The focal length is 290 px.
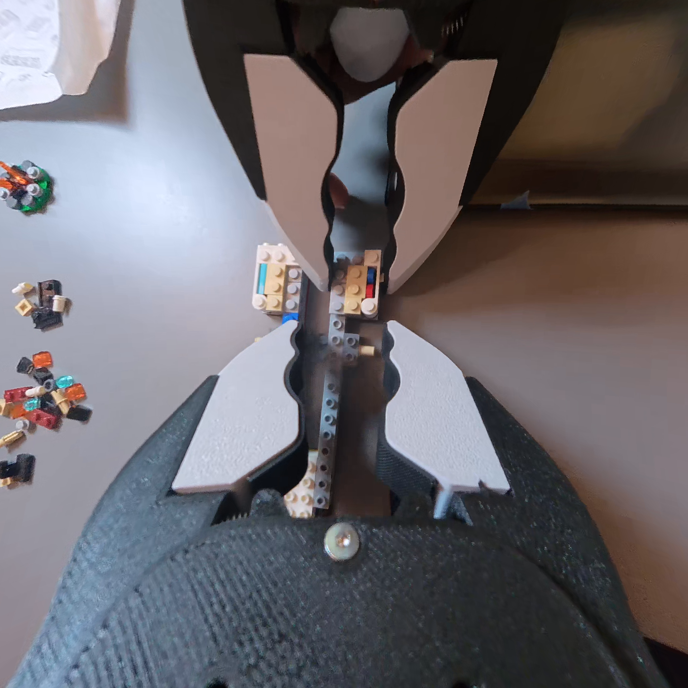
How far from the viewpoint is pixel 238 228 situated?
174 millimetres

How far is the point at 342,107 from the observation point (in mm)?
92

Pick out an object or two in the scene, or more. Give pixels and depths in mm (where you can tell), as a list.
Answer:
- small green round build (26, 186): 185 mm
- white paper bag (56, 48)
- white plate (303, 495): 155 mm
- grey studded beam (327, 409): 148 mm
- light blue tile (263, 278): 150 mm

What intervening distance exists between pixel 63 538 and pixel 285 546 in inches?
8.61

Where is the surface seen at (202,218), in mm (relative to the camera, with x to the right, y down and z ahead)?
(-87, -77, 177)

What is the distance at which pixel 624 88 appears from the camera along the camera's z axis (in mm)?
137

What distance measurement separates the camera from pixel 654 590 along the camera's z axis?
13.5 centimetres

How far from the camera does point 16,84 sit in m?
0.185

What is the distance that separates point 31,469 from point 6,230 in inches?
6.21

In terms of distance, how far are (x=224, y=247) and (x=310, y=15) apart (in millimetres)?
122

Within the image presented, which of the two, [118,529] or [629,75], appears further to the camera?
[629,75]

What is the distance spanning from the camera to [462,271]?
6.13 inches

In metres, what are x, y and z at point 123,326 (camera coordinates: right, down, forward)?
(-0.137, -0.011, 0.179)

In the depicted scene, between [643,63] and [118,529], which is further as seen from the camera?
[643,63]

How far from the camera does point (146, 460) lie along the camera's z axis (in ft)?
0.219

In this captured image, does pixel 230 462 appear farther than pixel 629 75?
No

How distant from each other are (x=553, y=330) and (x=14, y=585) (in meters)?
0.345

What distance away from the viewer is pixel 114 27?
18.5cm
